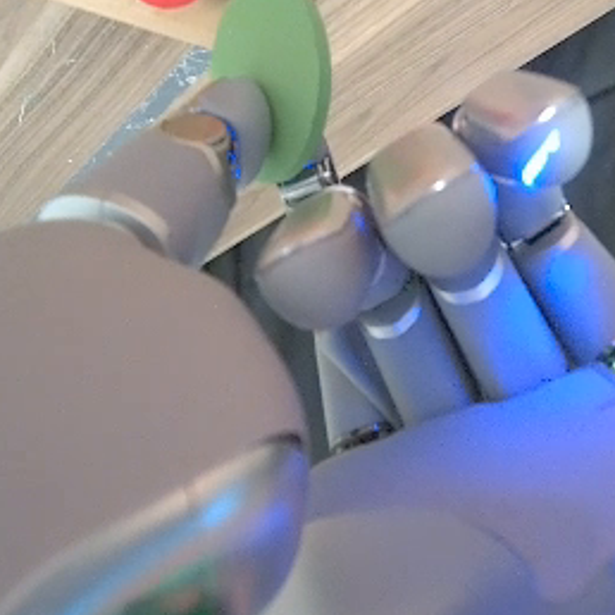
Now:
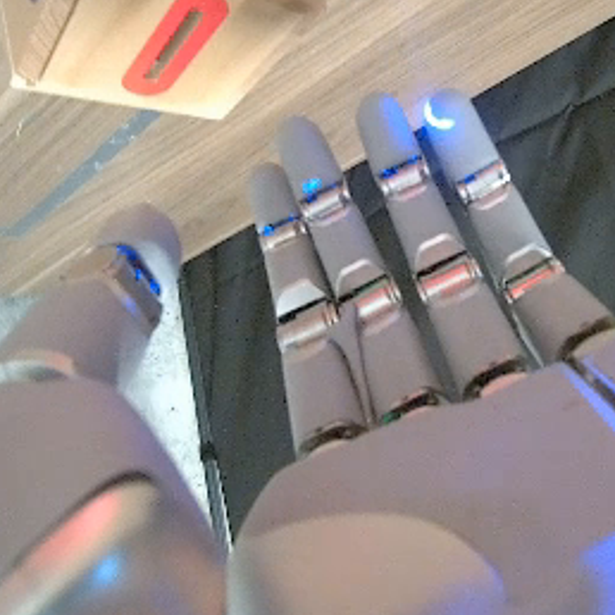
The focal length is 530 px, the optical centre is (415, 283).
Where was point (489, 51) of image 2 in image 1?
[554, 4]
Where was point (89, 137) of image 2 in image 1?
[102, 121]
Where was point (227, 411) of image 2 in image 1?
hidden
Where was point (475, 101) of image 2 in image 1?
[528, 67]
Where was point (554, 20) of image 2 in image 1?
out of view
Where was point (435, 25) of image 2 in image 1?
out of view
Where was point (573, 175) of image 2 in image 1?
out of view
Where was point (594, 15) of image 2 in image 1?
out of view
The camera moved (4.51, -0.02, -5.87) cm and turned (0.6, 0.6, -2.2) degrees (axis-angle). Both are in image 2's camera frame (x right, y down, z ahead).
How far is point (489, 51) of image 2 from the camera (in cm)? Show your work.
Match in image 1: (554, 4)
Lens distortion: small, but non-square pixels can throw off triangulation
Depth by eye: about 47.2 cm
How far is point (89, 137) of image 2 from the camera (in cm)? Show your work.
Match in image 1: (102, 121)
Lens distortion: small, but non-square pixels can throw off triangulation
Depth by eye: about 41.8 cm
